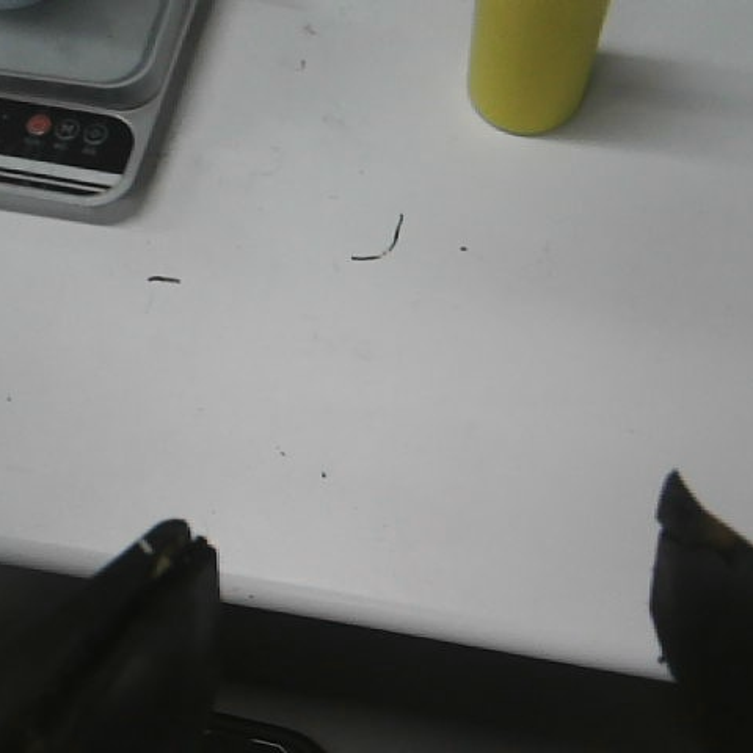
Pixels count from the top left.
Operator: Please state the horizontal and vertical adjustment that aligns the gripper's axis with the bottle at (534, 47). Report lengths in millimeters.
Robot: It's 49 millimeters to the right and 79 millimeters up in the gripper's frame.
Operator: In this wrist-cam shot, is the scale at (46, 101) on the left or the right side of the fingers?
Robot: It's left for the scale at (46, 101).
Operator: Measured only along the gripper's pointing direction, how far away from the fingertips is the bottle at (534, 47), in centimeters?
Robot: Approx. 28.3 centimeters.
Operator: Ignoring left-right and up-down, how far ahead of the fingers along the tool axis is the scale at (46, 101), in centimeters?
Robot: 31.4 centimeters ahead.
